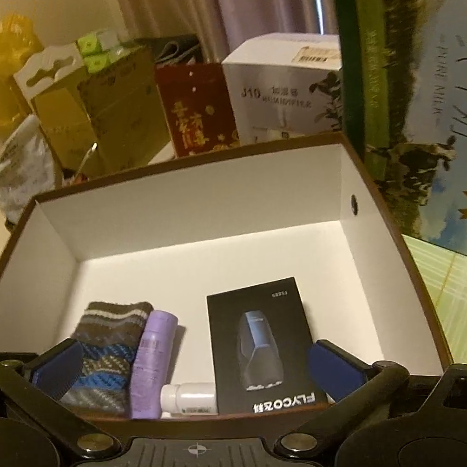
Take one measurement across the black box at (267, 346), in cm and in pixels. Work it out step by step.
Physical size: about 7.8 cm
Endpoints: (213, 357), (311, 338)
Size in the image = sqrt((311 - 213)^2 + (357 - 338)^2) = 100 px
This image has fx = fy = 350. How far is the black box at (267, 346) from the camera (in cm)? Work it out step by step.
Depth = focal length * physical size / size in the image = 350 * 7.8 / 100 = 27.3 cm
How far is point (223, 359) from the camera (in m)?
0.261
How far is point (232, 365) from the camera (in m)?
0.254
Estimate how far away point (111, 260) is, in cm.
42.9
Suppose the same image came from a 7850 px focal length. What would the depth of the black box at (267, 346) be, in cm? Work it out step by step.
Depth = focal length * physical size / size in the image = 7850 * 7.8 / 100 = 612.3 cm
